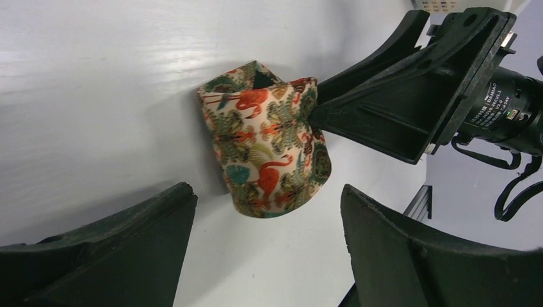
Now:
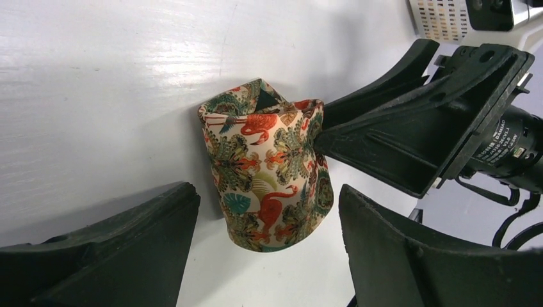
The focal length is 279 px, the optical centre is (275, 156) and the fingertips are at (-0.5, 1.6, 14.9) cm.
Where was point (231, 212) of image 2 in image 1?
[233, 183]
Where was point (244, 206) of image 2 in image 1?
[244, 176]
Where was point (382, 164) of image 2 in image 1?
[376, 134]
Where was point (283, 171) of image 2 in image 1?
[278, 141]
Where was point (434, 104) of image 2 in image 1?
[421, 71]
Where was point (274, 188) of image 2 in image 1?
[271, 157]
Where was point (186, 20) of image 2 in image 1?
[180, 9]
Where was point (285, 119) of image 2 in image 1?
[276, 94]
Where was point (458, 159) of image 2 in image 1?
[451, 124]
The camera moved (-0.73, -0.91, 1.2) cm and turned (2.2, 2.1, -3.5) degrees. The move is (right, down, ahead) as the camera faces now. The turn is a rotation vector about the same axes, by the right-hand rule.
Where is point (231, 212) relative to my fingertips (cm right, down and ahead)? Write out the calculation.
Match in image 1: (233, 183)
Lens distortion: small
Without the rotation = (233, 183) rotated by (-2.2, -2.1, 3.5) degrees = (220, 191)
Disparity in y = 191 - 212 = -21 px
Pixels from centre = 191 - 156 = 35 px
Depth = (focal length × move down - pixels from centre × move ahead) / disparity = (279 × (-0.91) - 35 × 1.2) / (-21) = (-253.89 - 42) / (-21) = -295.89 / (-21) = 14.1 cm
Right of the camera = (x - centre x) × depth / focal length = (231 - 275) × 14.1 / 279 = -2.2 cm
Down from the camera = (y - centre y) × depth / focal length = (212 - 156) × 14.1 / 279 = 2.8 cm
Offset = (right, down, depth) - fingertips = (-2.2, 2.8, 14.1) - (-0.5, 1.6, 14.9) = (-1.7, 1.2, -0.8) cm
Between the fingers? yes
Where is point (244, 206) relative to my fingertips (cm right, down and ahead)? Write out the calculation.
Match in image 1: (244, 176)
Lens distortion: small
Without the rotation = (244, 176) rotated by (-2.2, -2.1, 3.5) degrees = (232, 185)
Disparity in y = 185 - 206 = -21 px
Pixels from centre = 185 - 156 = 29 px
Depth = (focal length × move down - pixels from centre × move ahead) / disparity = (279 × (-0.91) - 29 × 1.2) / (-21) = (-253.89 - 34.8) / (-21) = -288.69 / (-21) = 13.7 cm
Right of the camera = (x - centre x) × depth / focal length = (244 - 275) × 13.7 / 279 = -1.5 cm
Down from the camera = (y - centre y) × depth / focal length = (206 - 156) × 13.7 / 279 = 2.5 cm
Offset = (right, down, depth) - fingertips = (-1.5, 2.5, 13.7) - (-0.5, 1.6, 14.9) = (-1.0, 0.9, -1.2) cm
Between the fingers? yes
